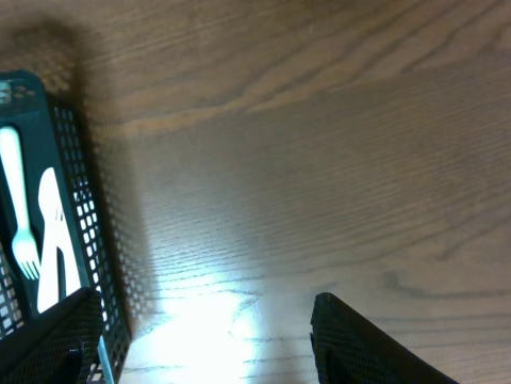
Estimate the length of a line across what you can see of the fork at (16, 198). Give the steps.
Real size: about 15.6 cm
Edges: (5, 127), (29, 279)
Size in the image = sqrt((29 - 5)^2 + (279 - 127)^2) = 154 px
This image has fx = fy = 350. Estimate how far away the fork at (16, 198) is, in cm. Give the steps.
Distance from the camera = focal length * real size / size in the image = 350 * 15.6 / 154 = 35.5 cm
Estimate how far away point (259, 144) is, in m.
0.329
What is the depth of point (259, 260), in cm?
34.5
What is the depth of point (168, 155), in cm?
33.9
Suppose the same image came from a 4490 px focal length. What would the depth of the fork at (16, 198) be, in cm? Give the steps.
Distance from the camera = focal length * real size / size in the image = 4490 * 15.6 / 154 = 454.8 cm
